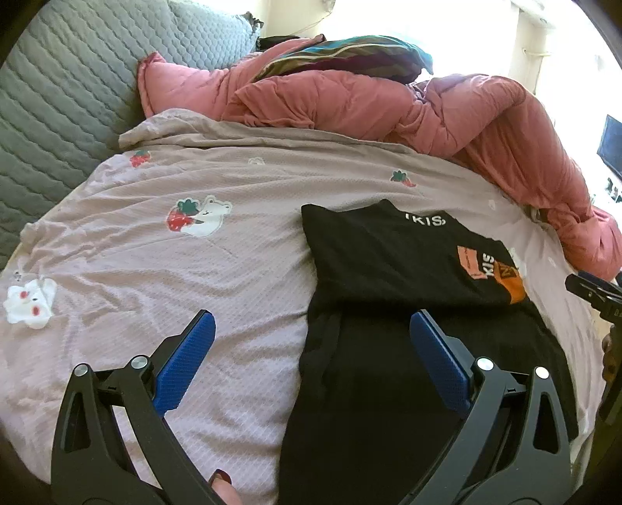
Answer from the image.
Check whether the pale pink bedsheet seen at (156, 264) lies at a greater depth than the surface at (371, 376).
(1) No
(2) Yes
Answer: 2
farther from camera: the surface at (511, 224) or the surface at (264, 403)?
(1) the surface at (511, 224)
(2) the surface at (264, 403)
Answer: 1
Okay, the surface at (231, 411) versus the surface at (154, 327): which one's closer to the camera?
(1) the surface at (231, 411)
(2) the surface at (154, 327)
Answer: 1
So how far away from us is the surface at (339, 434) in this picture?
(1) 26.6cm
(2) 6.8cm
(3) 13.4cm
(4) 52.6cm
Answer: 3
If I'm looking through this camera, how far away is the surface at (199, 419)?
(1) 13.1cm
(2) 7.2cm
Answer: 1
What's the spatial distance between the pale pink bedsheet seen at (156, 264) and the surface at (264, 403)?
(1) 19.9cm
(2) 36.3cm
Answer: 1
